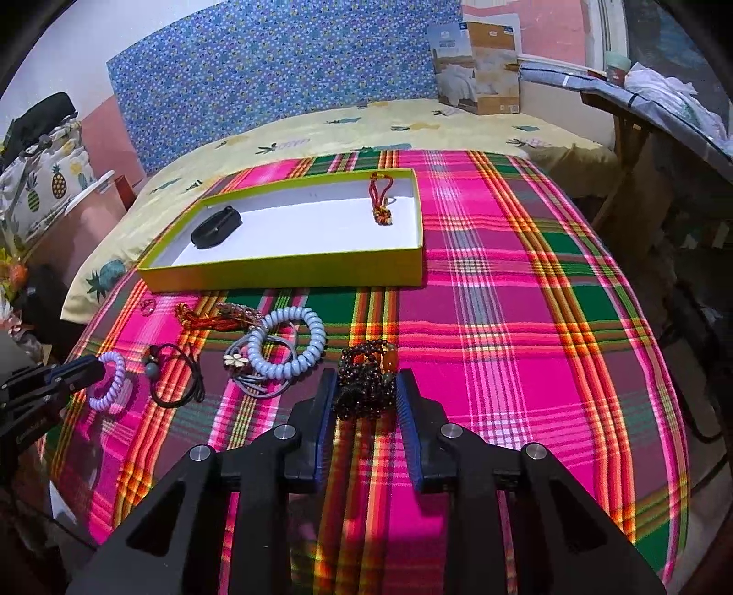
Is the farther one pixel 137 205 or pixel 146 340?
pixel 137 205

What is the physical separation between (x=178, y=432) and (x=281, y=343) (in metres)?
0.09

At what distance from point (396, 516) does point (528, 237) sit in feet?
0.81

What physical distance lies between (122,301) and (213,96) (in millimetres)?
1362

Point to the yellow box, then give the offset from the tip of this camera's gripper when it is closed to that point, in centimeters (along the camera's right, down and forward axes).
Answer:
(292, 269), offset (-5.2, -6.3, 6.6)

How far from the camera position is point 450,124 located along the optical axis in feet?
2.81

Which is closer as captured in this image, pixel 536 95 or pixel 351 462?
pixel 351 462

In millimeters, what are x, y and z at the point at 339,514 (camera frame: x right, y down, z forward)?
(-11, 94, 103)

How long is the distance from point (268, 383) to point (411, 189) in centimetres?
24.1

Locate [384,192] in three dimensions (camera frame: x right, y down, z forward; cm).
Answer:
(2.0, -11.8, 27.3)

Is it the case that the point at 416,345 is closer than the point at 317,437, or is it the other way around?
the point at 317,437

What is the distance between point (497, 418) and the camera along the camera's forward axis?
0.418 feet

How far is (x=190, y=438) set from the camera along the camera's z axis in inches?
5.29

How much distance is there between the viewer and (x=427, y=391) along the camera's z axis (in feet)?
0.48

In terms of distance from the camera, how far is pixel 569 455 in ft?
0.34

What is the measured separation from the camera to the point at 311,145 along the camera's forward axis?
782 millimetres

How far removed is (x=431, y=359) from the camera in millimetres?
159

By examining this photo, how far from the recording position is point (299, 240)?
25.7 centimetres

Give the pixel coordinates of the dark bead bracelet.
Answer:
[366,380]
